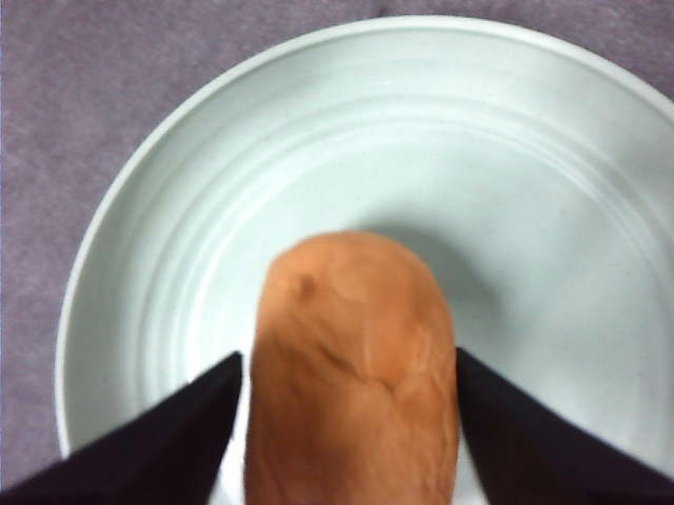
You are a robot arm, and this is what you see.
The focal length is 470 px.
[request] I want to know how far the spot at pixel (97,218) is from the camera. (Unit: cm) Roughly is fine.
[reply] 14 centimetres
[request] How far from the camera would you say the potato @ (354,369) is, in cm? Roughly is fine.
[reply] 10 centimetres
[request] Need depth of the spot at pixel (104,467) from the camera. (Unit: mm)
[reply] 73 millimetres
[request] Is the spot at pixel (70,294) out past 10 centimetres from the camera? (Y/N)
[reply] Y
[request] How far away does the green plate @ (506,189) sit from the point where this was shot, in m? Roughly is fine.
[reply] 0.14 metres
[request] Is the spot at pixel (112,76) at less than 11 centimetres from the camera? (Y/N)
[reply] N
